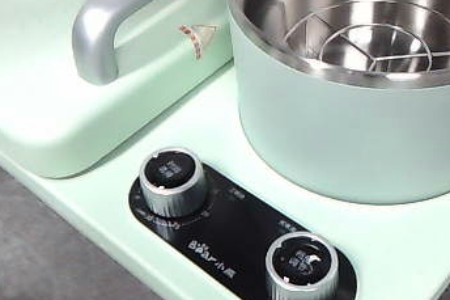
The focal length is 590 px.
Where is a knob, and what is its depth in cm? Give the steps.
Pixel: (300, 261)
Edges: (266, 273), (338, 273)
Apparent size = 338 - 266 = 72 px
Physical size ~ 3.2 cm
Distance = focal length * physical size / apparent size = 590 * 3.2 / 72 = 26.2 cm
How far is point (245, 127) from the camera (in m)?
0.34
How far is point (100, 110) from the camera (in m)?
0.32
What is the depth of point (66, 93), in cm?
32.6
